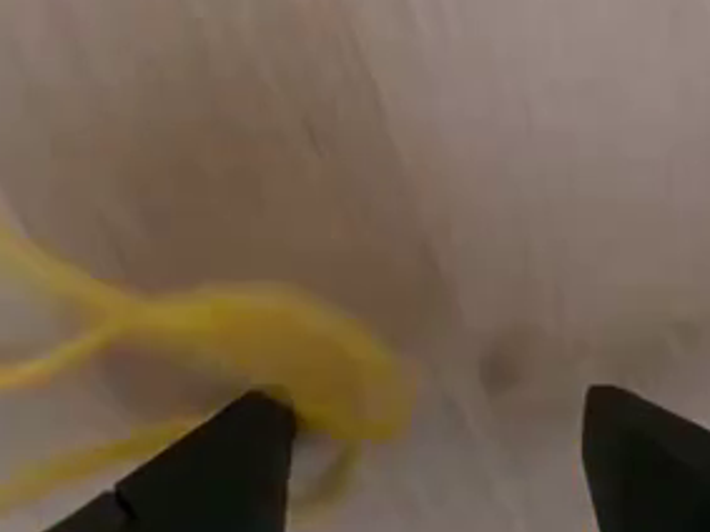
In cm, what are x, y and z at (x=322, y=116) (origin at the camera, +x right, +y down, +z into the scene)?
(-0.4, -1.8, 9.9)

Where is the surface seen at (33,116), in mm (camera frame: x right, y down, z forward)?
(-38, -17, 97)

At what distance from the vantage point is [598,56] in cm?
9.9

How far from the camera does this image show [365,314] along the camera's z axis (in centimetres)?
10.5

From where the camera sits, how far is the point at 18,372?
104 millimetres

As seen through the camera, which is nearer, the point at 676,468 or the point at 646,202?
the point at 676,468

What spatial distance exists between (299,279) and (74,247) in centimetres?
2.8

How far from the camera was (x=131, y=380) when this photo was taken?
0.105 m

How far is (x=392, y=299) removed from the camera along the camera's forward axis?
105mm

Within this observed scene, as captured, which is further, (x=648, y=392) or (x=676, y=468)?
(x=648, y=392)

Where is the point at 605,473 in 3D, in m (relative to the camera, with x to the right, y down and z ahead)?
(0.030, 0.025, 0.098)

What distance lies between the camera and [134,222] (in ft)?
0.329

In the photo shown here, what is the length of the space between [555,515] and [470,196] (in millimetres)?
48

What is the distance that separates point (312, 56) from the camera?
3.82 inches

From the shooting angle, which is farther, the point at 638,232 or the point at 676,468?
the point at 638,232

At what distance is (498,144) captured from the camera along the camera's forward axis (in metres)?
0.101

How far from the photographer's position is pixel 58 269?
3.98 inches

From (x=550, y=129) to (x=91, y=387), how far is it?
0.219ft

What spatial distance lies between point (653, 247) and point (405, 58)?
4.0cm

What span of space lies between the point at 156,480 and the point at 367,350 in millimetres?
38

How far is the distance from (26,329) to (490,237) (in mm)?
60
